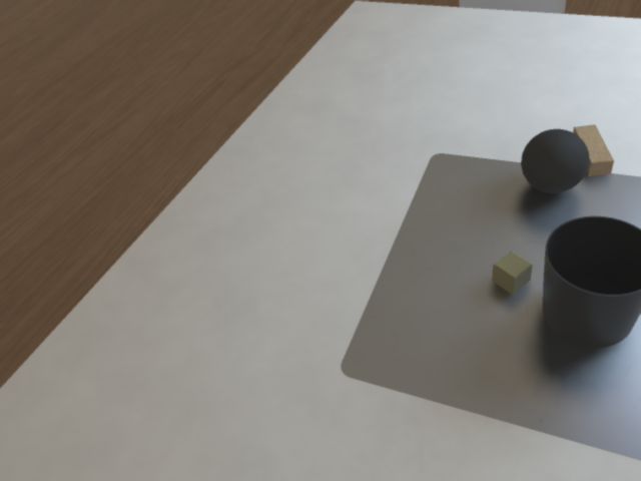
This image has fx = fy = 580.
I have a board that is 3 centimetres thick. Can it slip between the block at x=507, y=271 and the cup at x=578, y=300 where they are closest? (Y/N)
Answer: N.
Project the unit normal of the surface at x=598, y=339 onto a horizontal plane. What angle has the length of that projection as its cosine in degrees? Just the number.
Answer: 5
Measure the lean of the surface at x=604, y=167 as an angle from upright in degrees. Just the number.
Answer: 0
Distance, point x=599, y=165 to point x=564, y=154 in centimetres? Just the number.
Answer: 7
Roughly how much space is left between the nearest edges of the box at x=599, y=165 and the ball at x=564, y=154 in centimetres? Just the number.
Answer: 1
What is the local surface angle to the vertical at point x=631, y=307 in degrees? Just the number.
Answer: 4
